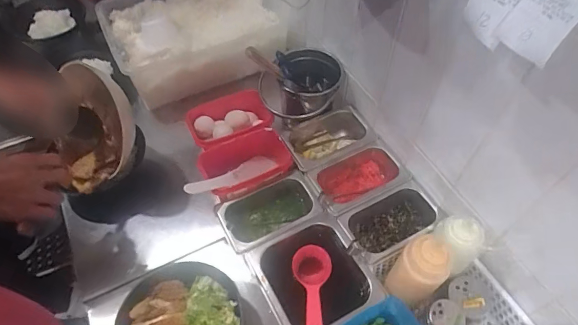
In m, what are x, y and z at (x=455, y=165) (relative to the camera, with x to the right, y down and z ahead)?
(0.257, 0.005, 0.621)

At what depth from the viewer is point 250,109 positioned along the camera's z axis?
32.73 inches

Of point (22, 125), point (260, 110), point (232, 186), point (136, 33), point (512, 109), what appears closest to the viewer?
point (512, 109)

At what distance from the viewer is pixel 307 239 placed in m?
0.676

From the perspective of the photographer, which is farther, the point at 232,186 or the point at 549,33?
the point at 232,186

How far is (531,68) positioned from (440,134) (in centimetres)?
21.7

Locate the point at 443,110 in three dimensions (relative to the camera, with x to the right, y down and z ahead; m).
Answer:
(0.234, -0.079, 0.610)

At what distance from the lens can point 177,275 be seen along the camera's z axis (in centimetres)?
65.4

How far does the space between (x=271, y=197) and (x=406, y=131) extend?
0.266m

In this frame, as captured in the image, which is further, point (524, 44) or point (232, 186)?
point (232, 186)

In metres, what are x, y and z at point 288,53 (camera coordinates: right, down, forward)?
(-0.001, -0.237, 0.876)

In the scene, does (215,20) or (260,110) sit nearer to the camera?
(260,110)

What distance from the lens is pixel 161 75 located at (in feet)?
2.868

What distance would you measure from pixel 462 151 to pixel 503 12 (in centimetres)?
25.6

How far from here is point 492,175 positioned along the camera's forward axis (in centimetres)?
56.2

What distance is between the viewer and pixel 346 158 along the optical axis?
77.7 centimetres

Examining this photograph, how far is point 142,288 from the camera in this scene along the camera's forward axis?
0.639m

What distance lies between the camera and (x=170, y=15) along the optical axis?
99.5 cm

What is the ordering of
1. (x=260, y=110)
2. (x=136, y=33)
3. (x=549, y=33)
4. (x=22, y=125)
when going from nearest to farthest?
(x=549, y=33) → (x=260, y=110) → (x=136, y=33) → (x=22, y=125)

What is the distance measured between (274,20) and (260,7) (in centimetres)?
6.6

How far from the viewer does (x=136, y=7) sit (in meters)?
0.940

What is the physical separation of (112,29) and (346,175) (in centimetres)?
63.2

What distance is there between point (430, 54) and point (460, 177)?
7.58 inches
